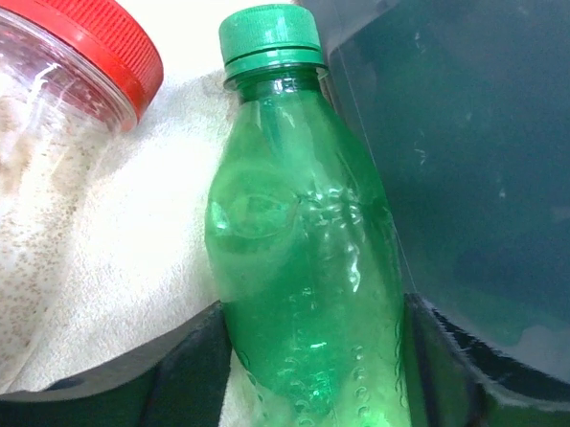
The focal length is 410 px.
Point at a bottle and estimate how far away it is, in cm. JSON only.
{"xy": [299, 225], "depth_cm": 10.7}
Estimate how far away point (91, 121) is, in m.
0.10
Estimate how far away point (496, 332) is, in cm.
13.8
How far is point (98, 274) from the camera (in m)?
0.13
